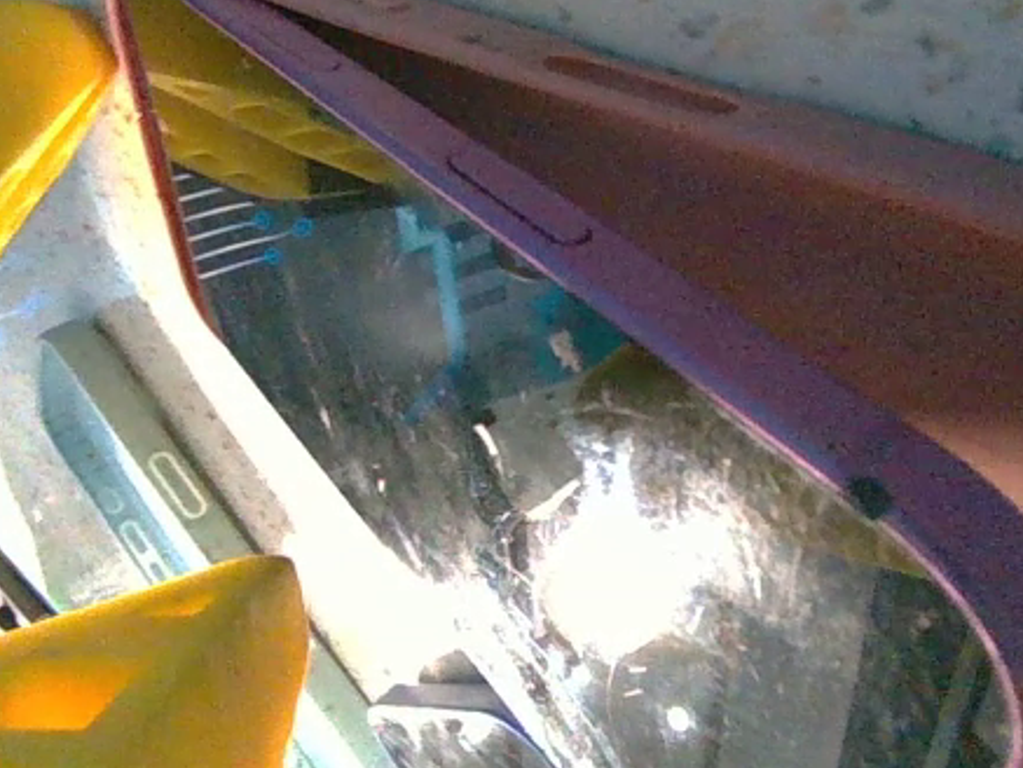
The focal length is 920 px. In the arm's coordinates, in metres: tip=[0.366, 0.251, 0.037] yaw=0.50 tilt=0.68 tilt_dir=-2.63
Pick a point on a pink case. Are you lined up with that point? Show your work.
Pink case: pixel (869, 303)
Where the gripper would land, going straight down: (581, 602)
Error right in the image ≈ 0.017 m
Error up in the image ≈ 0.031 m
Image right, in the arm's axes = (cos(yaw), sin(yaw)) = (cos(0.50), sin(0.50)) = (0.878, 0.479)
Image up, in the arm's axes = (-sin(yaw), cos(yaw)) = (-0.479, 0.878)
Move = error right × image right + error up × image up = 0.017 × (0.878, 0.479) + 0.031 × (-0.479, 0.878) = (0.000, 0.035) m
New position = tip + move = (0.366, 0.251) + (0.000, 0.035) = (0.366, 0.286) m
Distance to move = √(0.000² + 0.035²) = 0.035 m
Lined up (within 0.02 m)? 0.035 ≥ 0.02, so no
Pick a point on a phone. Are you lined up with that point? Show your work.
Phone: pixel (588, 535)
Where the gripper would land, going straight down: (581, 602)
Error right in the image ≈ 0.002 m
Error up in the image ≈ 0.010 m
Image right, in the arm's axes = (cos(yaw), sin(yaw)) = (cos(0.50), sin(0.50)) = (0.878, 0.479)
Image up, in the arm's axes = (-sin(yaw), cos(yaw)) = (-0.479, 0.878)
Move = error right × image right + error up × image up = 0.002 × (0.878, 0.479) + 0.010 × (-0.479, 0.878) = (-0.003, 0.010) m
New position = tip + move = (0.366, 0.251) + (-0.003, 0.010) = (0.363, 0.261) m
Distance to move = √((-0.003)² + 0.010²) = 0.010 m
Lined up (within 0.02 m)? 0.010 < 0.02, so yes
